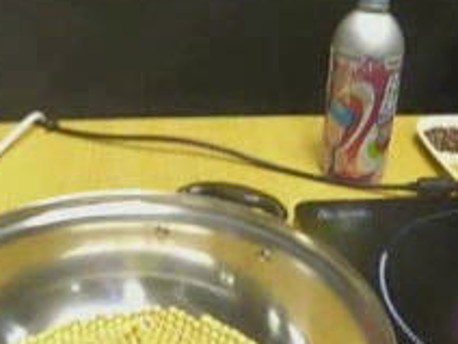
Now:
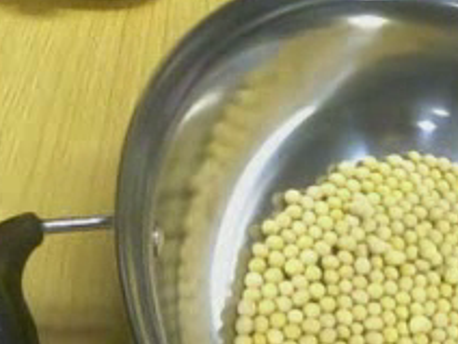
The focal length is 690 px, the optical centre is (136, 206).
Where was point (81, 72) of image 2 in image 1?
out of view
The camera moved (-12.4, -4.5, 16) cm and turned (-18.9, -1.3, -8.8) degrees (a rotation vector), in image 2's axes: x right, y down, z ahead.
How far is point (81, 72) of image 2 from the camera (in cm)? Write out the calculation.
Same point in image 1: out of view, so can't triangulate
Depth ≈ 29.4 cm
